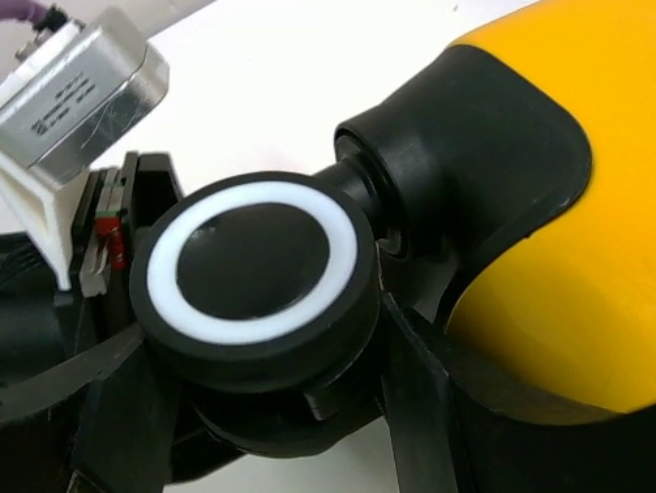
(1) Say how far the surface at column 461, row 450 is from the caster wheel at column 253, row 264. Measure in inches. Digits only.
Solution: 2.2
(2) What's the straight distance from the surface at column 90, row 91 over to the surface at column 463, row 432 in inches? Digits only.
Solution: 4.7
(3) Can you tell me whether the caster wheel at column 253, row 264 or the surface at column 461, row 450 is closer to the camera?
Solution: surface at column 461, row 450
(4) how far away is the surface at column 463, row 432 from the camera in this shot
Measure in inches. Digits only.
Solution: 2.8
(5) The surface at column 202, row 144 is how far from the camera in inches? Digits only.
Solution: 17.5
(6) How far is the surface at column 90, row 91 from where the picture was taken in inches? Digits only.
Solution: 5.1
